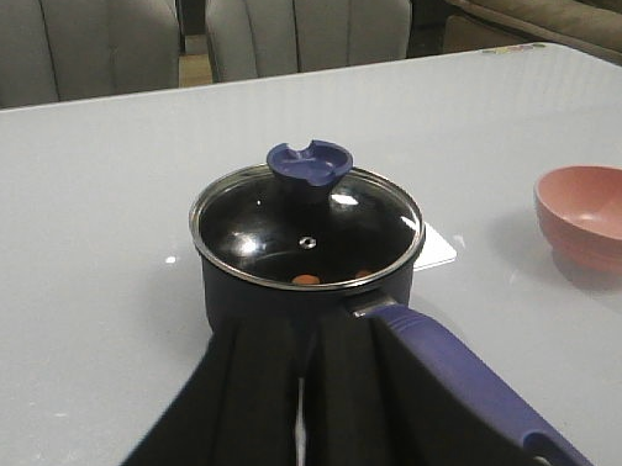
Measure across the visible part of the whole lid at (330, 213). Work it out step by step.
Actual span: about 16.8 cm
Opposite edges: (192, 230), (415, 204)
Span in the image = sqrt((415 - 192)^2 + (230 - 204)^2) = 225 px
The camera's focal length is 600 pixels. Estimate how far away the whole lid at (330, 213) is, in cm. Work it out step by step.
Depth = focal length * actual span / span in the image = 600 * 16.8 / 225 = 44.8 cm
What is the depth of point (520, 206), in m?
0.635
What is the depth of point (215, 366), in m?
0.094
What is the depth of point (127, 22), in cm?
123.0
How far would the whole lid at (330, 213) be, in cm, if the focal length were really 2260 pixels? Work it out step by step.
Depth = focal length * actual span / span in the image = 2260 * 16.8 / 225 = 168.7 cm
